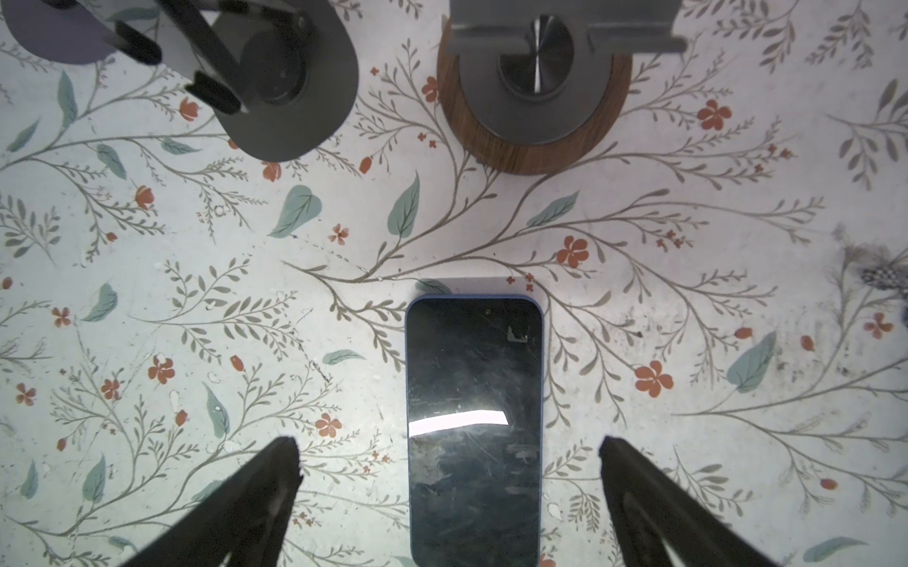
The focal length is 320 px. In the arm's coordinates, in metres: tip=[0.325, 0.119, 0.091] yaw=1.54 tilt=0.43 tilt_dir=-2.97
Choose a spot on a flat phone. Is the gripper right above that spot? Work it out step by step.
Flat phone: at (474, 427)
Spot straight below the gripper: (464, 375)
Error right in the image ≈ 0.006 m
Error up in the image ≈ -0.026 m
Image right, in the arm's axes = (cos(yaw), sin(yaw)) = (cos(1.54), sin(1.54)) = (0.031, 1.000)
Image up, in the arm's axes = (-sin(yaw), cos(yaw)) = (-1.000, 0.031)
Move = error right * image right + error up * image up = 0.006 * (0.031, 1.000) + (-0.026) * (-1.000, 0.031) = (0.026, 0.005) m
Target = tip + move = (0.325, 0.119) + (0.026, 0.005) = (0.351, 0.124) m
Distance to move = sqrt(0.026^2 + 0.005^2) = 0.026 m
Lined up (within 0.02 m)? 0.026 >= 0.02, so no
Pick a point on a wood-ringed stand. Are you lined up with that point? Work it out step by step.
Wood-ringed stand: at (532, 87)
Spot straight below the gripper: (464, 375)
Error right in the image ≈ 0.032 m
Error up in the image ≈ 0.133 m
Image right, in the arm's axes = (cos(yaw), sin(yaw)) = (cos(1.54), sin(1.54)) = (0.031, 1.000)
Image up, in the arm's axes = (-sin(yaw), cos(yaw)) = (-1.000, 0.031)
Move = error right * image right + error up * image up = 0.032 * (0.031, 1.000) + 0.133 * (-1.000, 0.031) = (-0.132, 0.036) m
Target = tip + move = (0.325, 0.119) + (-0.132, 0.036) = (0.193, 0.155) m
Distance to move = sqrt((-0.132)^2 + 0.036^2) = 0.137 m
Lined up (within 0.02 m)? 0.137 >= 0.02, so no
